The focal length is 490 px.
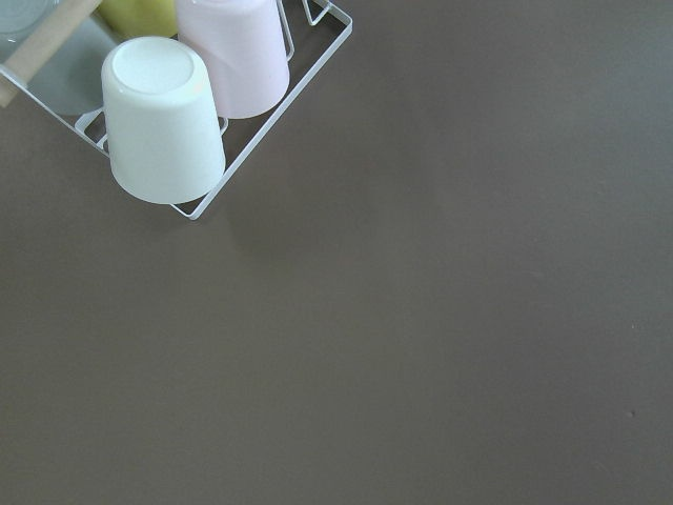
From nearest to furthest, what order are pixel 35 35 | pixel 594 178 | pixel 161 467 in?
pixel 35 35, pixel 161 467, pixel 594 178

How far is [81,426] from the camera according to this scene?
404 millimetres

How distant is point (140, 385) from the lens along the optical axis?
1.339 feet

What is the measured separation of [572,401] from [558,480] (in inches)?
2.55

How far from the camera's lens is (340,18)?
1.509 feet

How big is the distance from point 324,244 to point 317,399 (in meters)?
0.131

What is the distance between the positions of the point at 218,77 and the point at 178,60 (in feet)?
0.123

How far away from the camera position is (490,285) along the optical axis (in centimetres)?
42.4

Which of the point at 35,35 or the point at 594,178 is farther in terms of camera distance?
the point at 594,178

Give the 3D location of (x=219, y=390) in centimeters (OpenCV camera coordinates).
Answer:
(-9.8, 11.3, 40.8)

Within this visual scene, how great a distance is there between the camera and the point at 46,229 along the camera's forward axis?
1.397ft

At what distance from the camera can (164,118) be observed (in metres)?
0.287

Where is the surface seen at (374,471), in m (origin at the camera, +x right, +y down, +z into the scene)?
(0.031, 0.177, 0.400)

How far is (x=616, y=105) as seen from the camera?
45.3 centimetres

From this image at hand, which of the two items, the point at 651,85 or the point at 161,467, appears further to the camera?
the point at 651,85

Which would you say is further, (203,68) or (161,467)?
(161,467)

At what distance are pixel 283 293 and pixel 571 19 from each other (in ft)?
1.240

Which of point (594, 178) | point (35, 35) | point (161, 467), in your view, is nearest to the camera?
point (35, 35)

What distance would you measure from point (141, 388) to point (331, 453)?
0.167 m

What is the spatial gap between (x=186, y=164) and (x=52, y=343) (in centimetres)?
21.8

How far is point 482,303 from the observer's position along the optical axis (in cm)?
42.2

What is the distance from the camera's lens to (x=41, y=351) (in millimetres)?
412

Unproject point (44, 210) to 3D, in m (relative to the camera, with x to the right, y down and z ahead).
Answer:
(-0.256, -0.039, 0.428)
